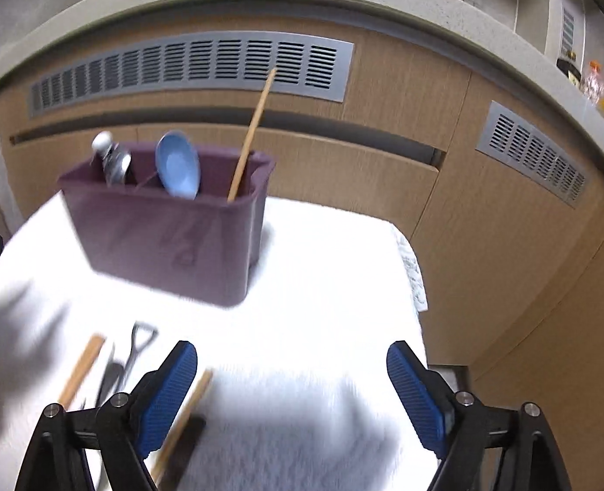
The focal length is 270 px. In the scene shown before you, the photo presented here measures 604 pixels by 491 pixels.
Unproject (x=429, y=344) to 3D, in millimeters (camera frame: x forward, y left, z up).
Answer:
(578, -320, -237)

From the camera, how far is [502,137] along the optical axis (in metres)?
0.277

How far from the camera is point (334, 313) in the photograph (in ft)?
0.762

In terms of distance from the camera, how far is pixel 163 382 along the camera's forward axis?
0.239ft

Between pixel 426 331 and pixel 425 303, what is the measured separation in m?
0.217

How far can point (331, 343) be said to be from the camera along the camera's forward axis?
0.207 metres

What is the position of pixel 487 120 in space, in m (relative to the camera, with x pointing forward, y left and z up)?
(0.269, -0.250, 0.175)

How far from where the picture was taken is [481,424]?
51mm

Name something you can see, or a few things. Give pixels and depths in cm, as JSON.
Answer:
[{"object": "dark metal utensil", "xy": [128, 366], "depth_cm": 15.6}, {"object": "blue spoon", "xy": [178, 166], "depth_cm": 20.4}, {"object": "purple utensil caddy", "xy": [172, 235], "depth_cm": 17.2}, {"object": "wooden chopstick", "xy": [250, 134], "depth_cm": 20.4}, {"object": "white towel", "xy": [315, 279], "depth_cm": 26.2}]

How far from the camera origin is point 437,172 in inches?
12.96

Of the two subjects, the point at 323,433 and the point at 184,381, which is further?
the point at 323,433

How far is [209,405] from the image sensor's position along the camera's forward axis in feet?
0.493

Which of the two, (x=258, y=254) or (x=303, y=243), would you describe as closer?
(x=258, y=254)

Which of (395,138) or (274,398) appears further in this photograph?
(395,138)

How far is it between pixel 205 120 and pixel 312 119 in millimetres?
145

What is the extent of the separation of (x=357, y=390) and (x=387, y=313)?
0.284 ft

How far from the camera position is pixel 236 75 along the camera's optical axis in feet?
0.910

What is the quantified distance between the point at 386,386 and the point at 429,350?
0.517 m
